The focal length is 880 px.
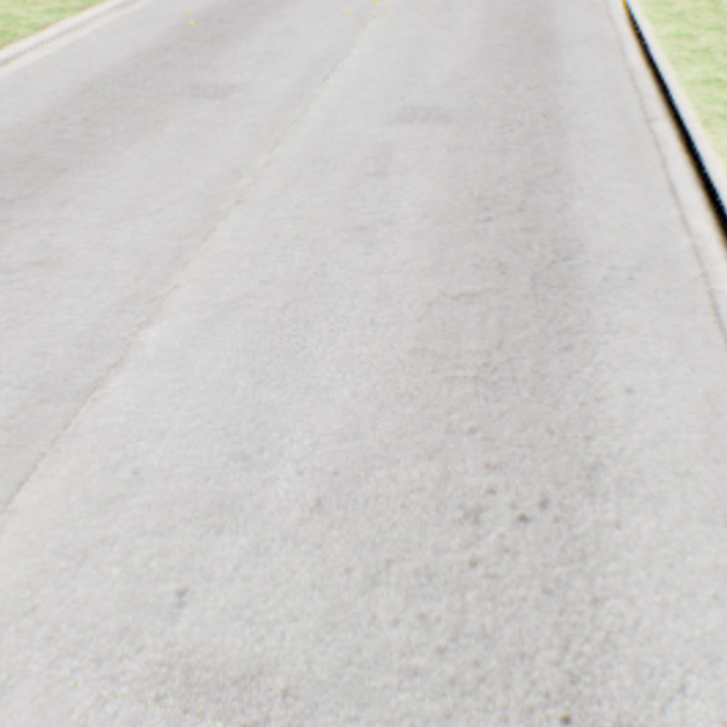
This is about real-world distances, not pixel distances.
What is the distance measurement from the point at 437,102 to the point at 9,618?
8.34 meters

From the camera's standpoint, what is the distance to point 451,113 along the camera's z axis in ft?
34.1

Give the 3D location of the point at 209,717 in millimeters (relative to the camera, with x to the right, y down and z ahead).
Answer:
(-652, 1405, 3844)

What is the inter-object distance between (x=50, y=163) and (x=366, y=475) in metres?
5.23

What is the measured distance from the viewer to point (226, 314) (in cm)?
633

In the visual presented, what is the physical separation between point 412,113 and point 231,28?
15.2ft

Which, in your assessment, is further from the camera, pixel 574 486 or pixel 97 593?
pixel 574 486

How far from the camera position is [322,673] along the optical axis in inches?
160

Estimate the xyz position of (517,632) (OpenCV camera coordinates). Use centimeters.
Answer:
(67, 118, 435)

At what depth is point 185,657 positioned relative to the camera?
13.3 feet

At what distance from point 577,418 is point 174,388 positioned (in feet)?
8.28

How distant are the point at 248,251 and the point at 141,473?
270 centimetres

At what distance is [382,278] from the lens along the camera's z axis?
6940mm

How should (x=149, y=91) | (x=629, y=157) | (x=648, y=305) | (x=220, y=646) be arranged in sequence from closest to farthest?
(x=220, y=646) → (x=648, y=305) → (x=629, y=157) → (x=149, y=91)

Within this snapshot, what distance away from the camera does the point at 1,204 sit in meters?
7.53

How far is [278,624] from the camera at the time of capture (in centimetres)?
424

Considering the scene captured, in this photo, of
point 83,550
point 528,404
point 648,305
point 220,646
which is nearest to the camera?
point 220,646

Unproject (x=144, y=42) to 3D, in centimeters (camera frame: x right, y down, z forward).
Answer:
(-330, -483, 1231)

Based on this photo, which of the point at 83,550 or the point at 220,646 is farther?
the point at 83,550

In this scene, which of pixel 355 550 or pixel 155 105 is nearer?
pixel 355 550

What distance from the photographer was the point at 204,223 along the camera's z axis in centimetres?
750

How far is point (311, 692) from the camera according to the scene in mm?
3985

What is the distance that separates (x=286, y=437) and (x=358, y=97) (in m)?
6.62
